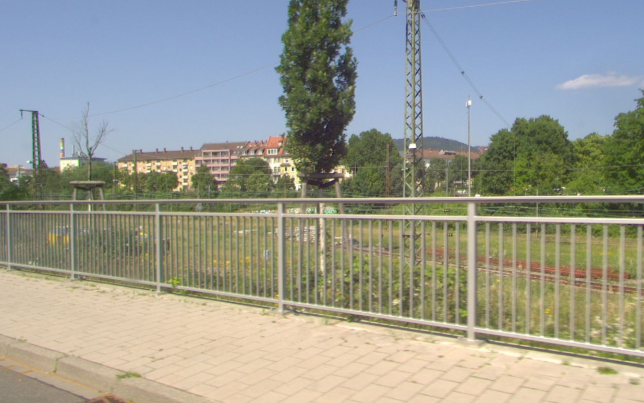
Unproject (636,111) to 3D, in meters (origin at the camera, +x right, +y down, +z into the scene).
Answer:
(46.79, -12.86, 70.72)

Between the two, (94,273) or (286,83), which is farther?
(94,273)

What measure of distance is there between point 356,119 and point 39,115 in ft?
184

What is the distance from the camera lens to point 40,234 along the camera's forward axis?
10257 mm

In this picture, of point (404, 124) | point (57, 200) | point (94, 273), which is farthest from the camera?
point (404, 124)

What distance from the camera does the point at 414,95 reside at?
21.5 m

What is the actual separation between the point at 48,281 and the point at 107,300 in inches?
96.0

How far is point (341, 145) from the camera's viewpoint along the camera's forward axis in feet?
27.4

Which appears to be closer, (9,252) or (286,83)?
(286,83)

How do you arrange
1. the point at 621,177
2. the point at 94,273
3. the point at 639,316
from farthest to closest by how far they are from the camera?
the point at 621,177, the point at 639,316, the point at 94,273

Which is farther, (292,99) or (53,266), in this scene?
(53,266)

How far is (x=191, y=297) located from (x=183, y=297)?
93mm

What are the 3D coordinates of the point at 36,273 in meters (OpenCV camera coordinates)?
(-5.22, 1.28, 10.28)

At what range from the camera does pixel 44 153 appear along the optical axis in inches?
2203

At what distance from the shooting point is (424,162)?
21933 millimetres

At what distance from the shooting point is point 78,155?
1277cm

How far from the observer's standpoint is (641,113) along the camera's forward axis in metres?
73.7

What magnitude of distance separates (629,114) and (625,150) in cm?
526

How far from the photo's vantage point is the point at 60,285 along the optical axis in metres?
8.81

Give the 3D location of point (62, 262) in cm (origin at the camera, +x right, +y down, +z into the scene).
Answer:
(-480, 109, 1037)

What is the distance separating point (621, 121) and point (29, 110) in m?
77.3

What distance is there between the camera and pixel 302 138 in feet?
26.3

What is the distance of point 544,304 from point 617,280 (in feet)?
44.1
